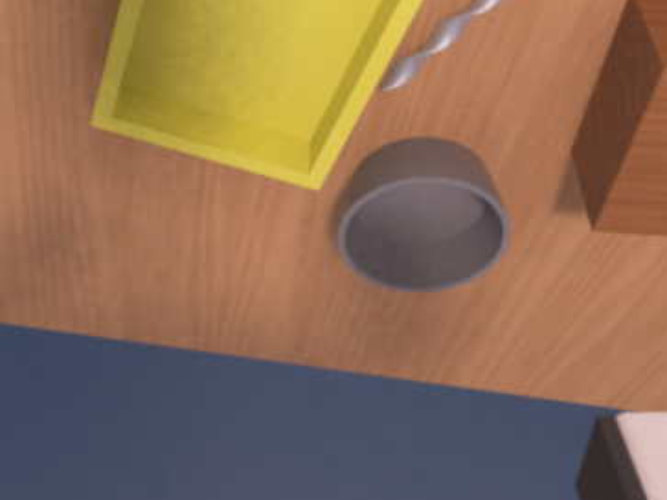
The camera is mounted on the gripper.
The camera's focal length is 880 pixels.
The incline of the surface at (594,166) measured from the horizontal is 90°.
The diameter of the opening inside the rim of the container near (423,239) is 5.2cm.
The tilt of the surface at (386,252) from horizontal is 80°.
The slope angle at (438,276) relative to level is 81°.
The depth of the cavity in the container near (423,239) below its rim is 1.9cm.
